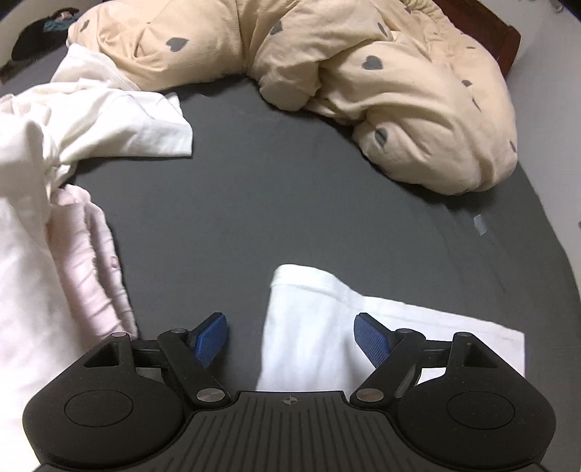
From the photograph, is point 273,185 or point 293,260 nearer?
point 293,260

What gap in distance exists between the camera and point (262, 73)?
0.986 ft

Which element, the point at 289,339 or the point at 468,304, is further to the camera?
the point at 468,304

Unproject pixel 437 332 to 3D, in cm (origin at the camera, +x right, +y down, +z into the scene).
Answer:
(14.0, 7.7, 22.5)

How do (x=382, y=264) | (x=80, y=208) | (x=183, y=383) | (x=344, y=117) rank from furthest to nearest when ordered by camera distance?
(x=344, y=117) > (x=382, y=264) > (x=80, y=208) > (x=183, y=383)

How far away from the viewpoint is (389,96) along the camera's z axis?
10.33 inches

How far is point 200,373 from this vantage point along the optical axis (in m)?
0.068

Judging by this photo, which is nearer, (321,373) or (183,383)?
(183,383)

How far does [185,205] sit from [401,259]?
212 millimetres

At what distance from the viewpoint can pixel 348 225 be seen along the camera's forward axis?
260 millimetres

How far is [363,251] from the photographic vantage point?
0.818ft

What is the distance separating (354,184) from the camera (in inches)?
11.71

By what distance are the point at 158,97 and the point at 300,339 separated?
0.900 feet

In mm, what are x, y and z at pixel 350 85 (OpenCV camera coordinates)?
(72, -203, 283)

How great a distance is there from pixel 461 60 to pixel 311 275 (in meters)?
0.569

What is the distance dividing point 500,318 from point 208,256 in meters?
0.356

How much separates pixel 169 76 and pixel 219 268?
23.4 centimetres

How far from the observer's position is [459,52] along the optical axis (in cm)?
39.5

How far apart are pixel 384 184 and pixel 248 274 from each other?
214 mm

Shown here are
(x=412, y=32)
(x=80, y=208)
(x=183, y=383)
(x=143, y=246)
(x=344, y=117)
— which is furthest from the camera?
(x=412, y=32)

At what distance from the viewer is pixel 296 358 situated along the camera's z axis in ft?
0.534

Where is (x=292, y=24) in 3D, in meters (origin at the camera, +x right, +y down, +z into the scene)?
(0.002, -0.260, 0.233)

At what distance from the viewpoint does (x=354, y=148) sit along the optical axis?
1.114 feet
